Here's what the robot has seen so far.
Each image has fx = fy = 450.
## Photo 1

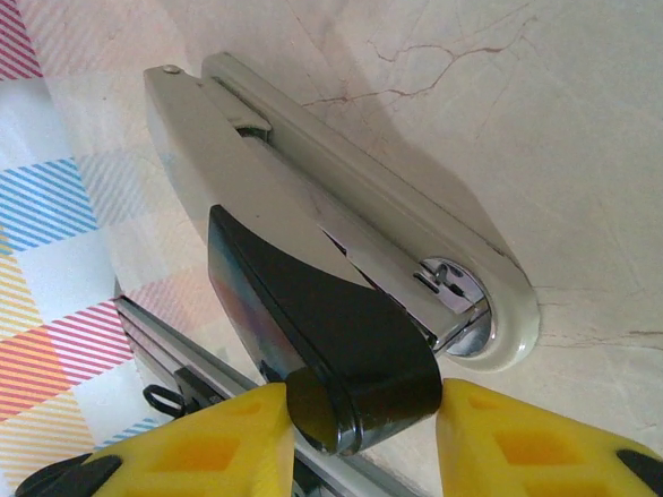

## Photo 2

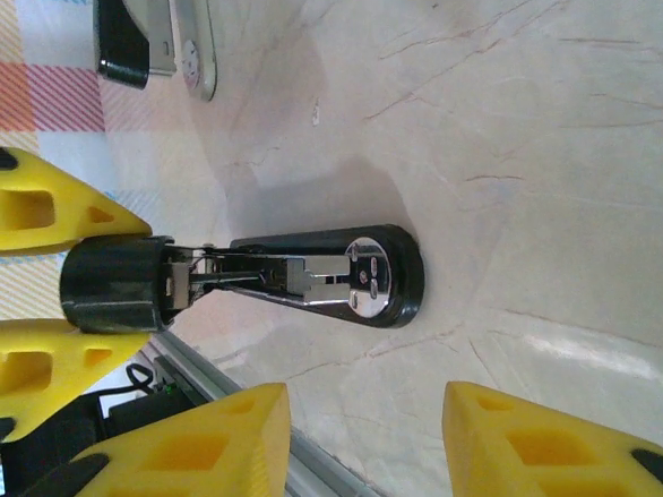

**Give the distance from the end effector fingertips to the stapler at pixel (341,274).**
7.6 centimetres

